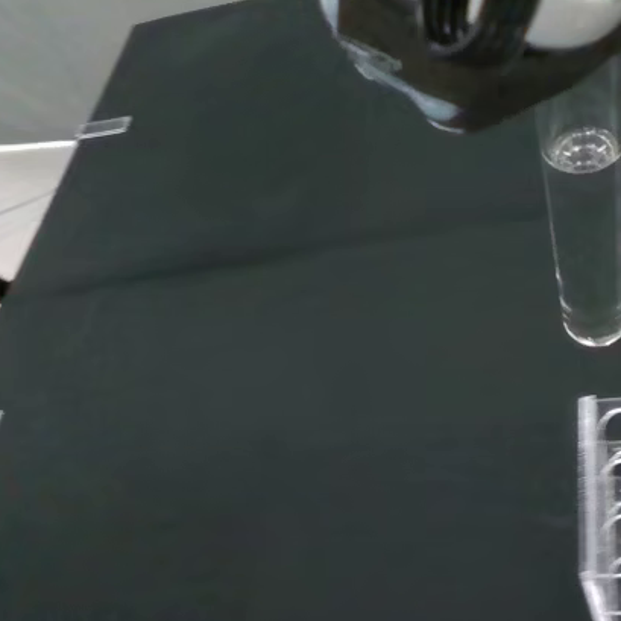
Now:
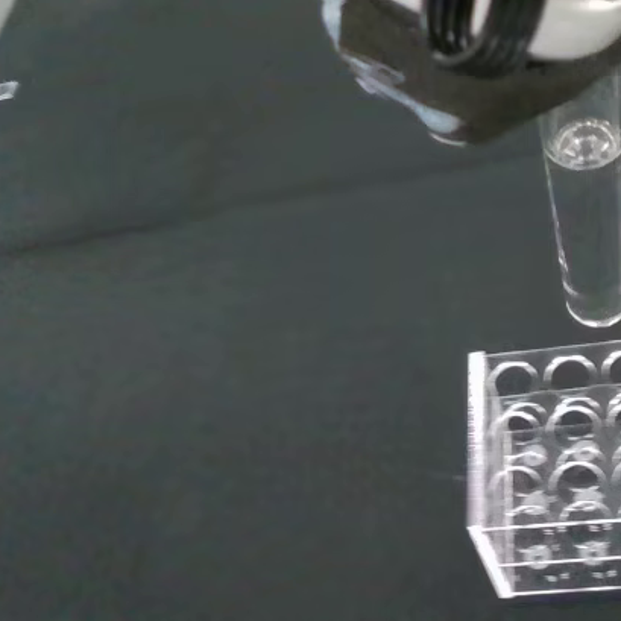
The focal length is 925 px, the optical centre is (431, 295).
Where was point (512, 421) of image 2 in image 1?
[618, 467]
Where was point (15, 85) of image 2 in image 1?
[129, 120]
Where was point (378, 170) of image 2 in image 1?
[477, 212]
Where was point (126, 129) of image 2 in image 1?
[233, 166]
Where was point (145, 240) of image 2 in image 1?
[249, 273]
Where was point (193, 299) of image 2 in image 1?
[295, 332]
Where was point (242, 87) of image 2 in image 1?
[344, 127]
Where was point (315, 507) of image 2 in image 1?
[414, 544]
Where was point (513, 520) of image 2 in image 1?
[619, 567]
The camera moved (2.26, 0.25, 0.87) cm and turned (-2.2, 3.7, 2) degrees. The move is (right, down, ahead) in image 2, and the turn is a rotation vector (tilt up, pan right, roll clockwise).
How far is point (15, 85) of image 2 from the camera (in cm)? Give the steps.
Same point in image 1: (129, 120)
Lens distortion: too large to triangulate
Estimated depth ≈ 72.2 cm
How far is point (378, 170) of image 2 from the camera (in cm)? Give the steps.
Same point in image 1: (477, 212)
Lens distortion: small
Corrected for the turn = (477, 212) rotated by (2.2, -3.7, -2) degrees = (414, 176)
Shift in x = 414 - 378 = 36 px
Pixels from centre = 414 - 431 = -17 px
Depth = (focal length * move right - pixels from centre * move ahead) / shift = (925 * 2.26 - (-17) * 0.87) / 36 = (2090.5 - (-14.79)) / 36 = 2105.29 / 36 = 58.5 cm
